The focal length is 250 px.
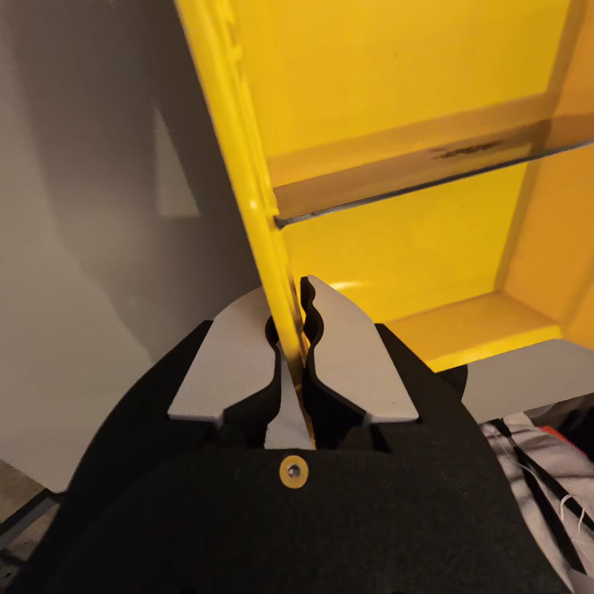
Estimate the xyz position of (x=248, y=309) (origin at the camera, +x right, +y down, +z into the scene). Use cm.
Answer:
(-2.0, 0.5, 10.1)

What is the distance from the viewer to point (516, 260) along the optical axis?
204 mm

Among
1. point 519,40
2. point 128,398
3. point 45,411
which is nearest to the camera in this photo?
point 128,398

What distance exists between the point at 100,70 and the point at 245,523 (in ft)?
0.582

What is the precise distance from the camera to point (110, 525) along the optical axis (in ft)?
0.138

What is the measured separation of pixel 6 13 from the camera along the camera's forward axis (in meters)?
0.100

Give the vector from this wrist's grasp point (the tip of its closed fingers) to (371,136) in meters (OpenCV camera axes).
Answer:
(0.045, -0.085, 0.001)

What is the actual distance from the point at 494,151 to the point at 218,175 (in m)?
0.145

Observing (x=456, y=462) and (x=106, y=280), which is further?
(x=106, y=280)

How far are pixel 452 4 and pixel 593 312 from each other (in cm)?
19.9

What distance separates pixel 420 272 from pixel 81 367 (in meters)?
0.273

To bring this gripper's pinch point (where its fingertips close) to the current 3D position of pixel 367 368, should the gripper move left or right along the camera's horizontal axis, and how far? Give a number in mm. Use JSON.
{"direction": "right", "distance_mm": 23}

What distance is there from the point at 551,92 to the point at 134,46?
0.747 ft

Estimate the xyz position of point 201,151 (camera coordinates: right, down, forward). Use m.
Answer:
(-0.052, -0.079, 0.135)

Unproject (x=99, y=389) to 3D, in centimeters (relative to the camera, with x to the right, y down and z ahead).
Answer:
(-16.2, 7.6, 20.4)

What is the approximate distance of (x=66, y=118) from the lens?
0.119 metres

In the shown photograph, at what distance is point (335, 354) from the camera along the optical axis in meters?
0.081

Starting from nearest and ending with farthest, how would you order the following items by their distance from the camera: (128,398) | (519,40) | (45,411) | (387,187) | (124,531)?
(124,531) → (128,398) → (387,187) → (519,40) → (45,411)

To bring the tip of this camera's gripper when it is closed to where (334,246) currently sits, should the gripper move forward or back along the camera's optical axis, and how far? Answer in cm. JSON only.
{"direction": "forward", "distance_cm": 2.7}

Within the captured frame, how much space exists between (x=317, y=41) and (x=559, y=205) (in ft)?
0.604

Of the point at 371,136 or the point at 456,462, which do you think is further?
the point at 371,136

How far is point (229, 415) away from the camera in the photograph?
0.209 feet

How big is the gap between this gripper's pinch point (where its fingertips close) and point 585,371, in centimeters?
44.2

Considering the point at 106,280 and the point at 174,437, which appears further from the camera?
the point at 106,280

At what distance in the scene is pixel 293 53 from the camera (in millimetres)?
119

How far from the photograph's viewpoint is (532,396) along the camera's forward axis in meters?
0.342

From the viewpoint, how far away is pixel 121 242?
0.495 feet
